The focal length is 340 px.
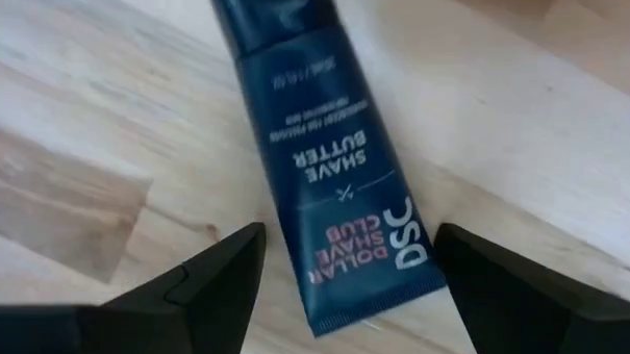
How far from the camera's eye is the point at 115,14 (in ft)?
0.282

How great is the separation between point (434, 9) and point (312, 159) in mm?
47

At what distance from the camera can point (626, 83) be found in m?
0.083

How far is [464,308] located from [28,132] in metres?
0.127

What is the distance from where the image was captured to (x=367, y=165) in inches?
3.20

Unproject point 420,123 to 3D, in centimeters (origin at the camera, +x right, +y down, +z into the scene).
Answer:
(2.7, -1.4, 8.8)

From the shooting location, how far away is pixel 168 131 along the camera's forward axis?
3.60 inches

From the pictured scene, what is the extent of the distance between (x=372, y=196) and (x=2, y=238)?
10.9 cm

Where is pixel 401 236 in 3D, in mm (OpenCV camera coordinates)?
(21, 15, 83)

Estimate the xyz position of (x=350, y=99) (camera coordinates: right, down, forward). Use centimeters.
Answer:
(0.8, -1.8, 8.1)

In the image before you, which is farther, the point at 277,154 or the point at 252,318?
the point at 252,318

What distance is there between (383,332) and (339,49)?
0.082 metres

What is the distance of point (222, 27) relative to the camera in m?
0.084

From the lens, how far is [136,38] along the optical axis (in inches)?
3.42

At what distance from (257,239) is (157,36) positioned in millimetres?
59

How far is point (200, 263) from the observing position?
0.074m

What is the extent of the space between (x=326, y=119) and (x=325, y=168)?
1.2cm

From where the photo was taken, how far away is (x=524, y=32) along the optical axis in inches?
3.22

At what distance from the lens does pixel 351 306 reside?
0.274ft
